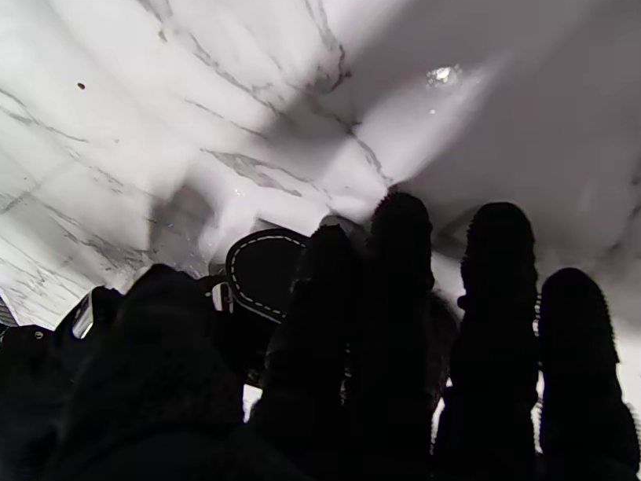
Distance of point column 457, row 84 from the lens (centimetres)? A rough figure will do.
9
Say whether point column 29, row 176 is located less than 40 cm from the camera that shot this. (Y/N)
Y.
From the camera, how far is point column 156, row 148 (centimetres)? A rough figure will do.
17
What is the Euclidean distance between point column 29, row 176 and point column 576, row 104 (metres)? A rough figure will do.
0.27
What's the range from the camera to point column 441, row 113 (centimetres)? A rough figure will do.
10
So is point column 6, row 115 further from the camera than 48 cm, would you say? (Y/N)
N.
